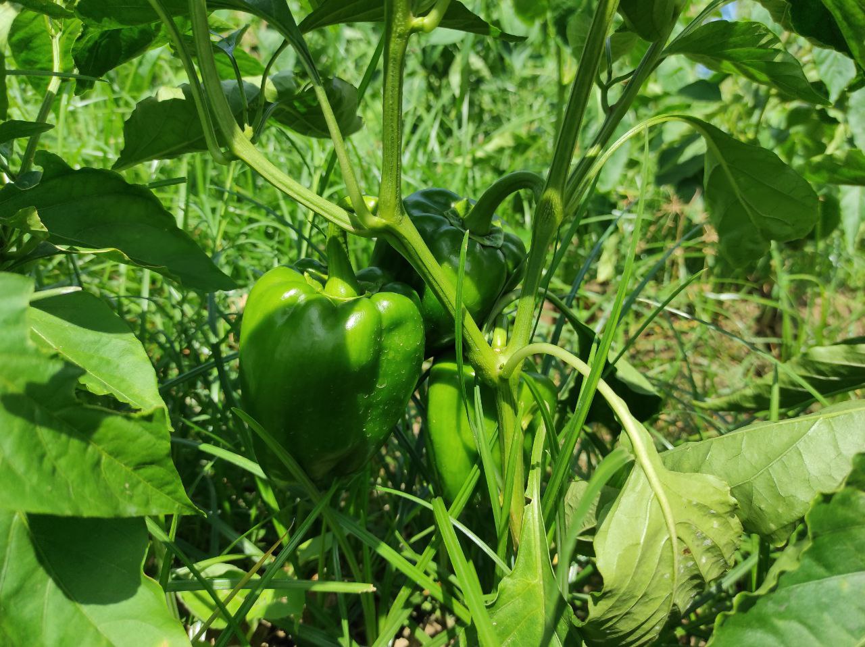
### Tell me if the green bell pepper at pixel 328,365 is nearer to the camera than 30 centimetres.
no

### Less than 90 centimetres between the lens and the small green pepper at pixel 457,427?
yes

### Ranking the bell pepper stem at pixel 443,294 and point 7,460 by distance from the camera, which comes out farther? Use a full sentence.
Comparing the bell pepper stem at pixel 443,294 with point 7,460, the object at greater depth is the bell pepper stem at pixel 443,294.

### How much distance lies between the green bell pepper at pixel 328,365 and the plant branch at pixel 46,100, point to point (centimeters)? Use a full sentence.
The estimated distance from the plant branch at pixel 46,100 to the green bell pepper at pixel 328,365 is 17.9 centimetres.

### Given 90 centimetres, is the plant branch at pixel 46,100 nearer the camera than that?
yes

